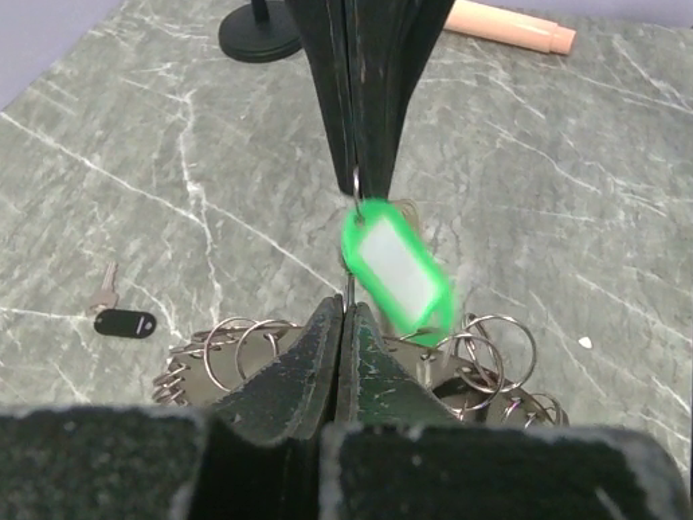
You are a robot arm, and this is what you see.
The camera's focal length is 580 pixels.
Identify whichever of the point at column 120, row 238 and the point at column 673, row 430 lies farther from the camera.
the point at column 120, row 238
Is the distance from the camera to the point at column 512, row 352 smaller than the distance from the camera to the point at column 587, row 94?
yes
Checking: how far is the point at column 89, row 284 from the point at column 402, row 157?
29.4 cm
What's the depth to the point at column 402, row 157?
54.0 cm
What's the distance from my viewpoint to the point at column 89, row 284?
49.1 cm
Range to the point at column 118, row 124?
61.3 cm
